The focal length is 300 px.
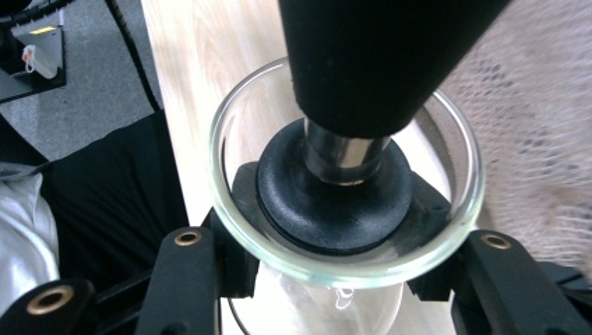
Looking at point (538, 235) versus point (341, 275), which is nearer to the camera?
point (341, 275)

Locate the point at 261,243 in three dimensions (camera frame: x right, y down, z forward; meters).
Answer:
(-0.007, 0.017, 0.067)

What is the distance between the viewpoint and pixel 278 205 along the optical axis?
7.3 cm

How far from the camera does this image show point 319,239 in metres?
0.07

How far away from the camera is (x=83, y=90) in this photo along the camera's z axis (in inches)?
45.02

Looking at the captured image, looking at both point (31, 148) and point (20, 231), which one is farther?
point (31, 148)

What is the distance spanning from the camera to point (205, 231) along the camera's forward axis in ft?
0.24

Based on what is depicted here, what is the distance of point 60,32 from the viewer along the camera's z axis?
1243 millimetres

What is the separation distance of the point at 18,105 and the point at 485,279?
1.53 m

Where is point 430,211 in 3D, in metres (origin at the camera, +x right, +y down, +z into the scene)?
(0.033, 0.011, 0.073)

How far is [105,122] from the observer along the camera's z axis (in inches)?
42.65

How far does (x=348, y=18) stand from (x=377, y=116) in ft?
0.06

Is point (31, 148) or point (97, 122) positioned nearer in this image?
point (31, 148)

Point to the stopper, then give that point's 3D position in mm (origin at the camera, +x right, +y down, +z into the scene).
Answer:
[377, 56], at (10, -13, 37)

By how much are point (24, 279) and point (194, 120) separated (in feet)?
0.77

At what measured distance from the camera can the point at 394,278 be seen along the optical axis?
6.4cm

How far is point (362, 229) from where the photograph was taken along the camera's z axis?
70 mm

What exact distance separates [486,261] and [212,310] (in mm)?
56
